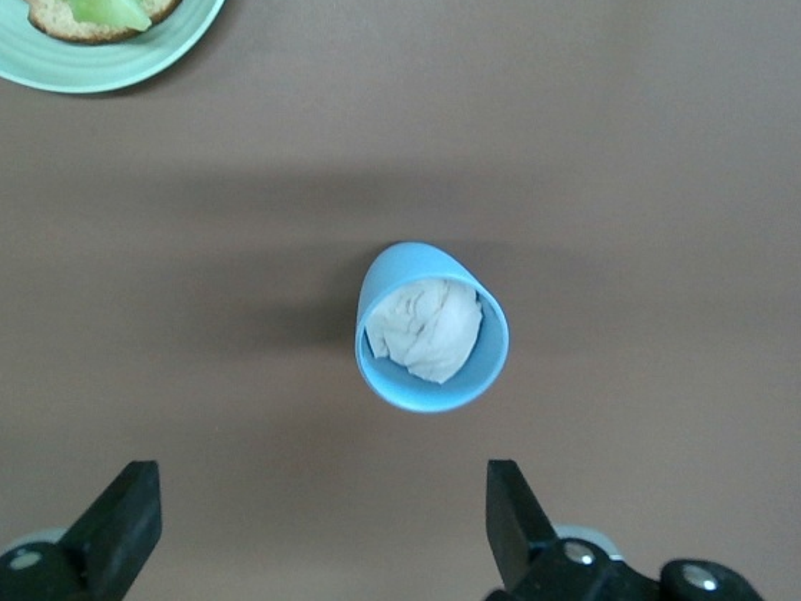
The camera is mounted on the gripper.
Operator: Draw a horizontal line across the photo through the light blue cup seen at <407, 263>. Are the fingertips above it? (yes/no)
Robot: No
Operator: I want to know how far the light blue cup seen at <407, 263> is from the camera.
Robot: 31.7 cm
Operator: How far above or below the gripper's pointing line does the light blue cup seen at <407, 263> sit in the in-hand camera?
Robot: 4.9 cm up
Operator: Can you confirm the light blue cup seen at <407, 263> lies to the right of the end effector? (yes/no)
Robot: Yes
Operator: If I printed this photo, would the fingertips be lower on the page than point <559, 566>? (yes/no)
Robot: No
